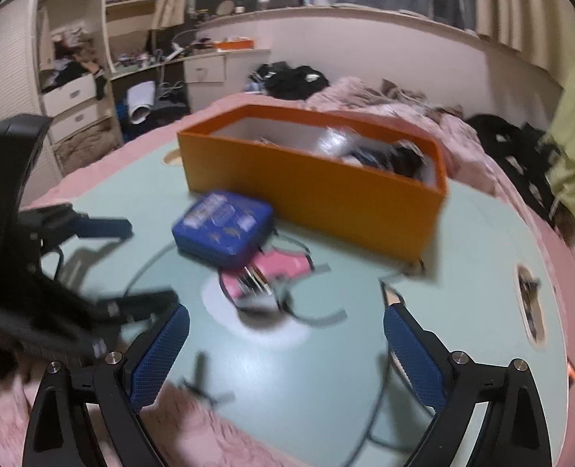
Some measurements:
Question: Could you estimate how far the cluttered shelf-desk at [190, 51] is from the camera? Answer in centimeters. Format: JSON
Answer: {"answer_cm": 133.2}

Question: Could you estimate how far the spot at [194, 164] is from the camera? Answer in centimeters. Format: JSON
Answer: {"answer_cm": 21.8}

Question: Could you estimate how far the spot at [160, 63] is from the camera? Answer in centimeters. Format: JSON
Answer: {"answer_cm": 133.0}

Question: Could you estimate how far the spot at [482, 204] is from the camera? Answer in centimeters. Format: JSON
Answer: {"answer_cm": 24.6}

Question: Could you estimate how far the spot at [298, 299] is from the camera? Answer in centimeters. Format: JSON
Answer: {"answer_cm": 15.0}

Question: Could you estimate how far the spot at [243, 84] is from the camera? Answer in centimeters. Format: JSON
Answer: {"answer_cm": 126.6}

